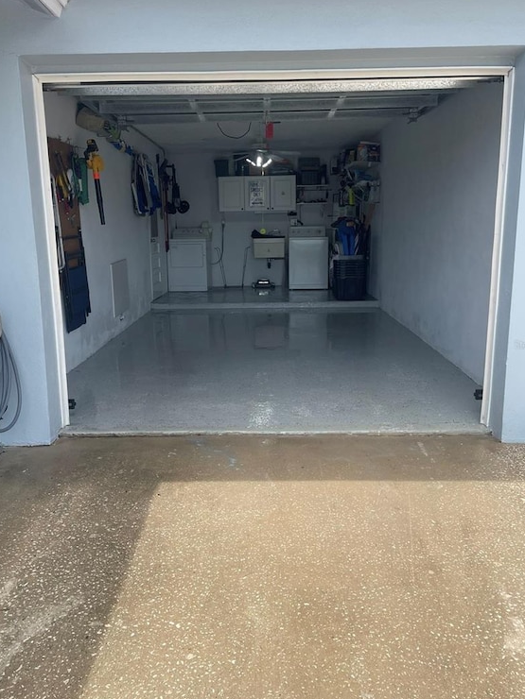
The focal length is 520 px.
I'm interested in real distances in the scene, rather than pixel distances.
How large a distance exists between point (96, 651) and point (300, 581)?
2.42 feet

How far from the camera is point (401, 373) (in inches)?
174

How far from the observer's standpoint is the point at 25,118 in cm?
279

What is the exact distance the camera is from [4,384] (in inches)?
113

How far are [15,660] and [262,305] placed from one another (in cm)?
643

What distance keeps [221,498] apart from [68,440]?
1.22 metres

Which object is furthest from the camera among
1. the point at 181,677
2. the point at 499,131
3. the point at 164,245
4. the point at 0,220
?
the point at 164,245

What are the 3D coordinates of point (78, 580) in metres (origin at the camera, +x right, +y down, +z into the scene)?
(-0.69, 0.88, 1.97)

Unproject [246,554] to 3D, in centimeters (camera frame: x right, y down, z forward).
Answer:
(-6, 83, 210)

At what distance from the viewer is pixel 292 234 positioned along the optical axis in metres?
8.84

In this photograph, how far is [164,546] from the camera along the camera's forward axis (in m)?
2.15

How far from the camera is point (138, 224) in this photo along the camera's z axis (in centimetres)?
701

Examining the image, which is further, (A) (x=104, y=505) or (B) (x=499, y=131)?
(B) (x=499, y=131)

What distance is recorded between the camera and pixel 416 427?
3273mm

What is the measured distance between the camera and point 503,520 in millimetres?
2308

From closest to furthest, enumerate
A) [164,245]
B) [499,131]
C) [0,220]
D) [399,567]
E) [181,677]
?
[181,677] → [399,567] → [0,220] → [499,131] → [164,245]

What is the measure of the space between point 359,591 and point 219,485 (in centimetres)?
95

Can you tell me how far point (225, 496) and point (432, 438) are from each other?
1.37m

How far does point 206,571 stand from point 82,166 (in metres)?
3.94

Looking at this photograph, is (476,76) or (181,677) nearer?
(181,677)

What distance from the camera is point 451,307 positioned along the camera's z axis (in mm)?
4667

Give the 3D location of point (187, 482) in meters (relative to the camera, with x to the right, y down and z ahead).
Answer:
(-0.38, 0.68, 2.67)

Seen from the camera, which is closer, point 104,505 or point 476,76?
point 104,505
